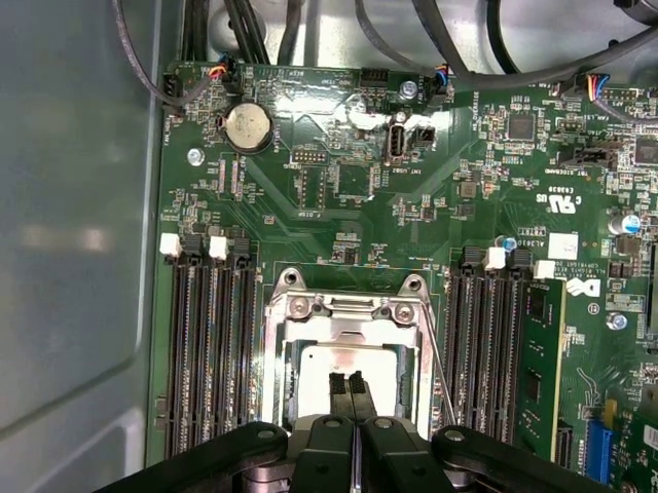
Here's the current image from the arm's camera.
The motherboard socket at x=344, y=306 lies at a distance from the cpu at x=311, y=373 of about 1.3 inches.
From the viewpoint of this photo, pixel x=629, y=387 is 7.4 inches away.
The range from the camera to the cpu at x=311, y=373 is 7.1 inches.
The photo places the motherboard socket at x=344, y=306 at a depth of 7.1 inches.
